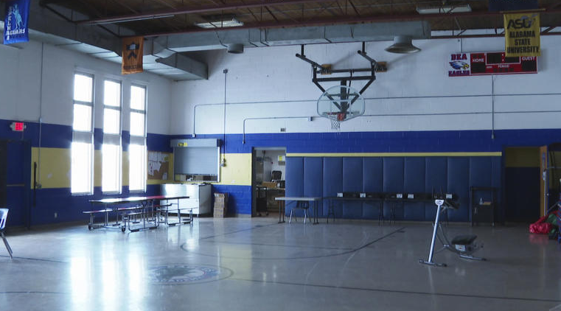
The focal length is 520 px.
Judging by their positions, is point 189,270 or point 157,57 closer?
point 189,270

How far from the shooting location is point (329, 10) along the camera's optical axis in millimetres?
12364

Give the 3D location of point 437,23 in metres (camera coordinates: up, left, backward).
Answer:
(3.38, -4.01, -12.99)

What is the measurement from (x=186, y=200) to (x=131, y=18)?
626cm

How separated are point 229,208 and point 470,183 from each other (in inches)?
277

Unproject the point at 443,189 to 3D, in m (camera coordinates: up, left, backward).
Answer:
(-0.91, -4.32, -13.55)

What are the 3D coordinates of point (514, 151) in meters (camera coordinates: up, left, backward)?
(0.11, -6.33, -13.73)

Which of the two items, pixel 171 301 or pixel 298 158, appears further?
pixel 298 158

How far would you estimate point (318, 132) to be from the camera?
14.9 metres

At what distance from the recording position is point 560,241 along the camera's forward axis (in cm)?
956

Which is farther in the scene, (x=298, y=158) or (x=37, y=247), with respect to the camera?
(x=298, y=158)

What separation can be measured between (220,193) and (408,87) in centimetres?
642

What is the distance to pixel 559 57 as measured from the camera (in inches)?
498

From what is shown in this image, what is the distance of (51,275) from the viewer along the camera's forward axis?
689 centimetres

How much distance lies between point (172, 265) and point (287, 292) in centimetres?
234

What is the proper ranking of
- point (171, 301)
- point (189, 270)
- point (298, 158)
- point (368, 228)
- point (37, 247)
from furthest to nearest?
point (298, 158) → point (368, 228) → point (37, 247) → point (189, 270) → point (171, 301)

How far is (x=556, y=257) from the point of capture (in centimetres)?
813

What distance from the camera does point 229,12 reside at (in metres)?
12.5

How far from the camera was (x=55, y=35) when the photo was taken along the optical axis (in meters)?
11.5

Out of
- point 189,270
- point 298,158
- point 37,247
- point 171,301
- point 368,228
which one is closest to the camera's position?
point 171,301

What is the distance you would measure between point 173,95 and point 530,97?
10.6 m

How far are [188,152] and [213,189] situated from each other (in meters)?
1.47

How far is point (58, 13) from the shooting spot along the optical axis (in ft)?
38.7
